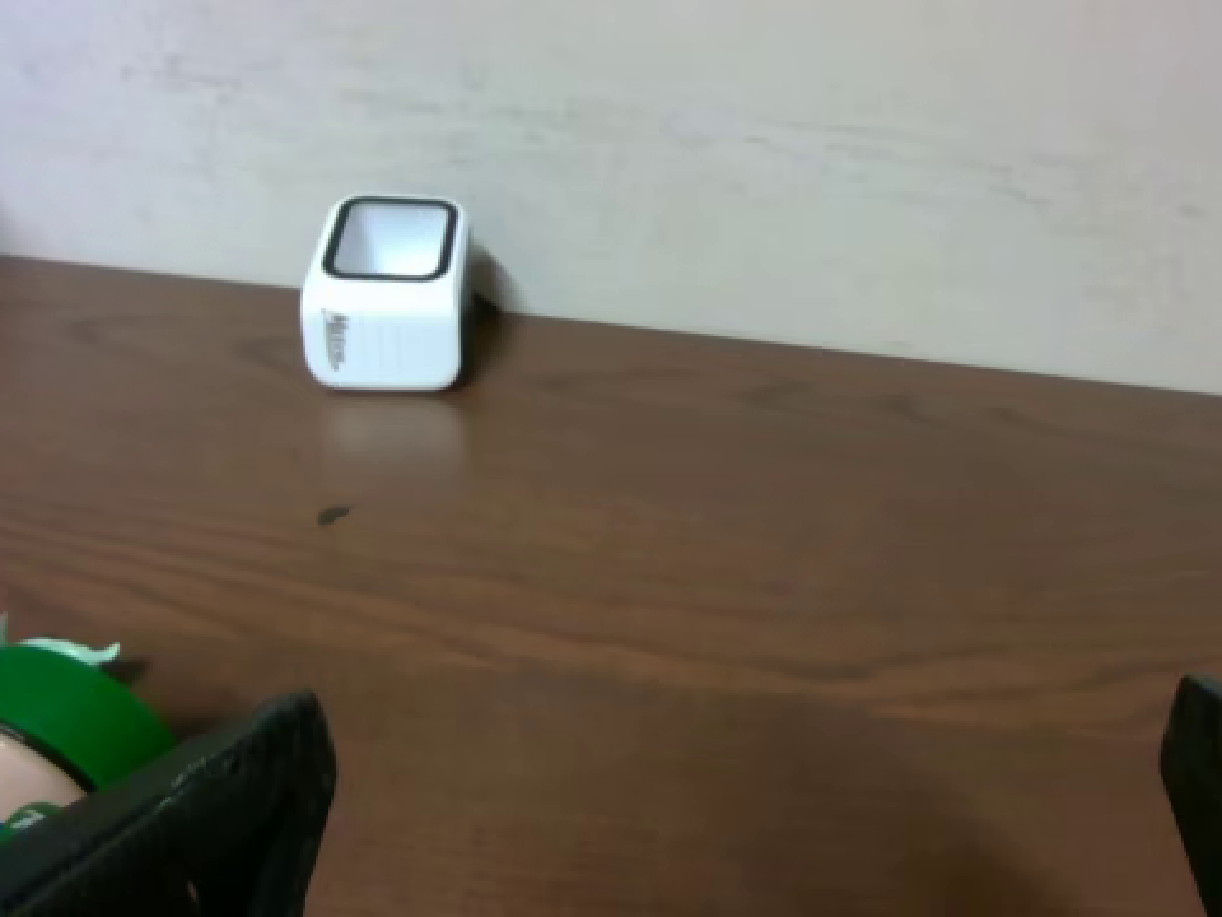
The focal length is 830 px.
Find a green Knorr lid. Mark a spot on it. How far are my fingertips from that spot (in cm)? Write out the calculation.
Where the fingertips would meet: at (731, 758), depth ≈ 9.5 cm
Green Knorr lid: at (24, 689), depth ≈ 21.3 cm
Ahead = object depth - fingertip depth = 21.3 - 9.5 = 11.8 cm
Right of the fingertips ≈ -18.4 cm
Down from the fingertips ≈ 2.6 cm
Distance = √(ahead² + right² + down²) = √(11.8² + (-18.4)² + 2.6²) = 22.0 cm
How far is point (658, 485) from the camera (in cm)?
43.5
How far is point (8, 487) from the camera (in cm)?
37.9
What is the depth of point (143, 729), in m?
0.226
